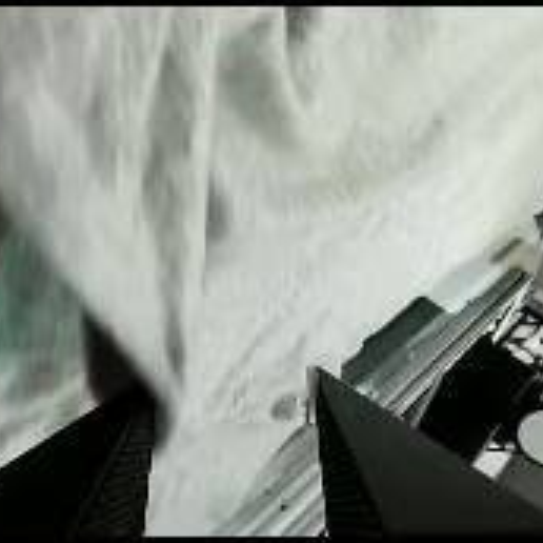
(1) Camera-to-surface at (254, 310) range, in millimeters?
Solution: 364
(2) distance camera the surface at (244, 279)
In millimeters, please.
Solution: 337
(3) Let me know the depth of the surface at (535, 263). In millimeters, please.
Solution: 982
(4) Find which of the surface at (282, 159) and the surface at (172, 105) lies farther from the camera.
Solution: surface at (282, 159)
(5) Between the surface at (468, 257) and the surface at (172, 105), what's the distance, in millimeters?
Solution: 483
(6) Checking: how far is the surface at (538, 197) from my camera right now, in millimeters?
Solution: 746
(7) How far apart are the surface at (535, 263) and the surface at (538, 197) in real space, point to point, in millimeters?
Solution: 256
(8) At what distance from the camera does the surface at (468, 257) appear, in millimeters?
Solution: 667
